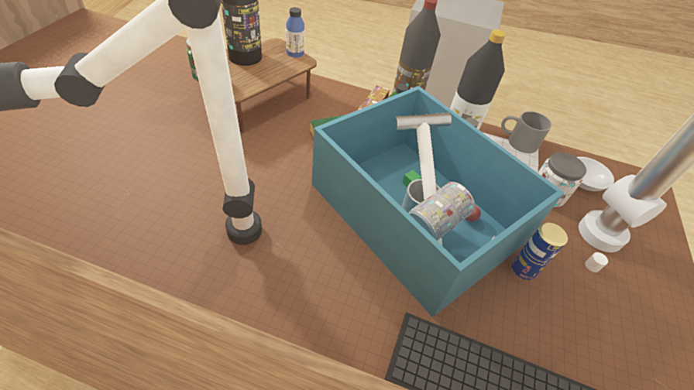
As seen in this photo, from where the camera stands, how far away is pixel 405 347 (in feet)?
2.27

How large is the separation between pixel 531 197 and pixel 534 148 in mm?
325

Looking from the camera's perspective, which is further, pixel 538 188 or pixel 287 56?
pixel 287 56

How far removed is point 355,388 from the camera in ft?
1.53

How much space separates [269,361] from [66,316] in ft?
1.54

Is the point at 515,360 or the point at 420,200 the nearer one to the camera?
the point at 515,360

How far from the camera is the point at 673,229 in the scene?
0.96 meters

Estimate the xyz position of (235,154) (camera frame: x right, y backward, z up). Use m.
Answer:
(-0.180, -0.646, 0.066)

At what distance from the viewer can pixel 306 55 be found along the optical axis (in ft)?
3.62

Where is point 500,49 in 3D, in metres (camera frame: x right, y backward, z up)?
(0.336, -0.873, 0.319)

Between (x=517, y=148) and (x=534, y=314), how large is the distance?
0.49 m

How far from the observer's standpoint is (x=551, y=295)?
0.80 meters

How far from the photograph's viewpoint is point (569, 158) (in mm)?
926

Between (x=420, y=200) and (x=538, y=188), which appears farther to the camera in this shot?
(x=420, y=200)

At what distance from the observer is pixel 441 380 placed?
0.66 m

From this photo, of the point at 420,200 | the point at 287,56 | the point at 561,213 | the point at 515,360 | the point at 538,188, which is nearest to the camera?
the point at 515,360

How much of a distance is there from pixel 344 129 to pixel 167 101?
543 mm

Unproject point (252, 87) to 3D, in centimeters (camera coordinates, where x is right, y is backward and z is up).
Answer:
(-23.3, -98.2, 26.6)

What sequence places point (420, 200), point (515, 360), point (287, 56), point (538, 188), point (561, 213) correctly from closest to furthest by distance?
1. point (515, 360)
2. point (538, 188)
3. point (420, 200)
4. point (561, 213)
5. point (287, 56)

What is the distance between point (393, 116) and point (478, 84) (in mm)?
204

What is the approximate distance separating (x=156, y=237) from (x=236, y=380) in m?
0.34

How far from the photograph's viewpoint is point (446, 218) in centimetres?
72.2

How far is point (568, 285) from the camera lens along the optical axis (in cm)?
82.4
